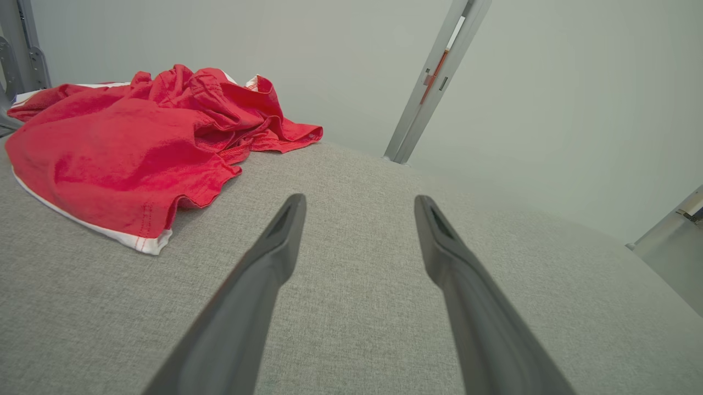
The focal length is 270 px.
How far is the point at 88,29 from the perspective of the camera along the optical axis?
626 millimetres

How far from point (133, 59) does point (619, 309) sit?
43.14 inches

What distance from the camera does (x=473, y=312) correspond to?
0.063m

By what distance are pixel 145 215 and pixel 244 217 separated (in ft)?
0.254

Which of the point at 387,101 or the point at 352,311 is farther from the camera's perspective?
the point at 387,101

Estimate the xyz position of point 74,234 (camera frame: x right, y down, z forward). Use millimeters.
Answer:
(-208, 35, 191)

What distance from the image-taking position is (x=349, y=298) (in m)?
0.223

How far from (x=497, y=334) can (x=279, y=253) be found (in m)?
0.057

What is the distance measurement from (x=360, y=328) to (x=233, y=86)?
303mm

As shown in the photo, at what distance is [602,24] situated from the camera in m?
0.588

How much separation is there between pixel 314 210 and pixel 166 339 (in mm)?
165

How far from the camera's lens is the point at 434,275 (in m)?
0.083

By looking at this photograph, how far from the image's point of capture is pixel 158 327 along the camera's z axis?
166 millimetres

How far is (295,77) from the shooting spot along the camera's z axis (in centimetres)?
68.1

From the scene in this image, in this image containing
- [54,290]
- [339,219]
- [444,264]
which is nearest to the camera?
[444,264]

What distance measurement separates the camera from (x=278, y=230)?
8.6 cm

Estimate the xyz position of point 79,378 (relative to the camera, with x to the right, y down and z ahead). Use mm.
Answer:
(-150, 106, 136)

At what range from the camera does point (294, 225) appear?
3.47 inches

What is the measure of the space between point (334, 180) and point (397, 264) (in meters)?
0.138

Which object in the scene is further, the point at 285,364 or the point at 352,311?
the point at 352,311

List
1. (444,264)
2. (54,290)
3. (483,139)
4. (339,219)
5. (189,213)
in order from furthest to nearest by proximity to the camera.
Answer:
(483,139)
(339,219)
(189,213)
(54,290)
(444,264)

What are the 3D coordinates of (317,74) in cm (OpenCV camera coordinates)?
(-8.4, -28.7, 67.7)

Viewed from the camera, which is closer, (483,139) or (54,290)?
(54,290)
